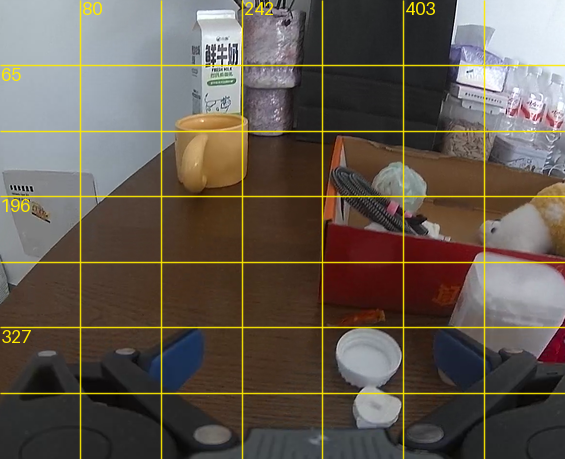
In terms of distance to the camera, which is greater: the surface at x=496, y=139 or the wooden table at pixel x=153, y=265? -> the surface at x=496, y=139
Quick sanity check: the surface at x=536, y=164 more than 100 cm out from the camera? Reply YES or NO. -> NO
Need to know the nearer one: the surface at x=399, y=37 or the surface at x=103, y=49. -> the surface at x=399, y=37
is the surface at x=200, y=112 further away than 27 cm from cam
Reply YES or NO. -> YES
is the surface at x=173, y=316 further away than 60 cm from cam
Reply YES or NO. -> NO
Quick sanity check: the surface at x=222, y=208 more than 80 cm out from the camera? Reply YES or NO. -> NO
